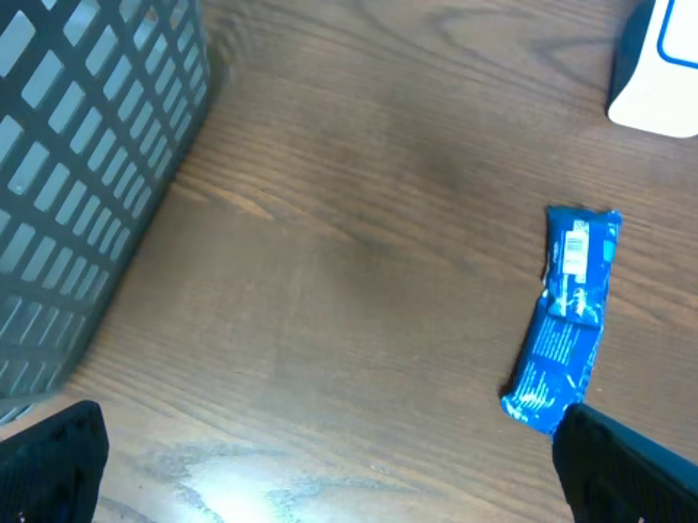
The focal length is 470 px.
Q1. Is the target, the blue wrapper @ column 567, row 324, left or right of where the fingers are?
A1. Right

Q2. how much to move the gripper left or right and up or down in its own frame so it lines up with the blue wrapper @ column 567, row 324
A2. Right: 192 millimetres, down: 138 millimetres

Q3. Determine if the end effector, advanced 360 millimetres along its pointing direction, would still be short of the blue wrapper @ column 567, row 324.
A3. No

